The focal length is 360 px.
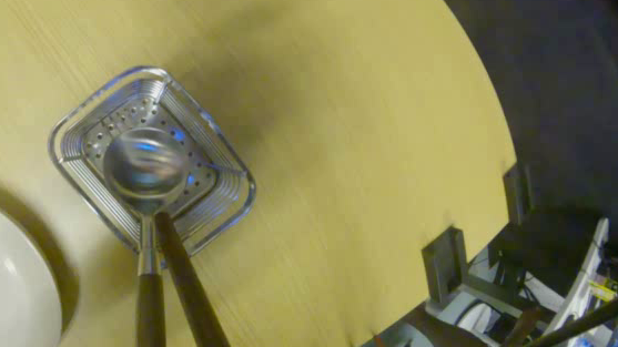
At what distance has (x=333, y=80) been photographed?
320 mm

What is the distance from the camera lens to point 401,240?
359mm

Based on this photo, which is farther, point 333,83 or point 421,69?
point 421,69

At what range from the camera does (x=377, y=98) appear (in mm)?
341

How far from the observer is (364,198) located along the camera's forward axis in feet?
1.100

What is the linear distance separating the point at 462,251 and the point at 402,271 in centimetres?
8.6

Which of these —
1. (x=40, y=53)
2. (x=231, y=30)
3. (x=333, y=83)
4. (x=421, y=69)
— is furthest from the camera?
(x=421, y=69)

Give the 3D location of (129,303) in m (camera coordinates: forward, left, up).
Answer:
(0.245, 0.138, -0.119)

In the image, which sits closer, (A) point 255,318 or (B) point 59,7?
(B) point 59,7

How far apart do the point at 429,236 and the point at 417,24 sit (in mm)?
262

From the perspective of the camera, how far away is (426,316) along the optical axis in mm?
1340

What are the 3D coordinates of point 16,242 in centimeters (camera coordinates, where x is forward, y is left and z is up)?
(19.6, 20.9, -5.2)

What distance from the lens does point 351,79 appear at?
1.078 ft

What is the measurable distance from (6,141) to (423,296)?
44.6 cm

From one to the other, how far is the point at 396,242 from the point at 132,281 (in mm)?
253

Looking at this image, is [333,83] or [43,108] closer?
[43,108]

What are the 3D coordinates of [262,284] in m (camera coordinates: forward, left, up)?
(0.294, 0.036, -0.107)

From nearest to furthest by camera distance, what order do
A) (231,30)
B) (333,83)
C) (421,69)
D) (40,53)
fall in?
(40,53) < (231,30) < (333,83) < (421,69)

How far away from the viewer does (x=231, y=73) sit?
0.918 ft

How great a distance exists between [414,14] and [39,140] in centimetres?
40.9

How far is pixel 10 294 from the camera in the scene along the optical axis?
0.196m

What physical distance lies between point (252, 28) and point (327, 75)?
0.257ft

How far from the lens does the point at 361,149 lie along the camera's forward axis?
0.332 m
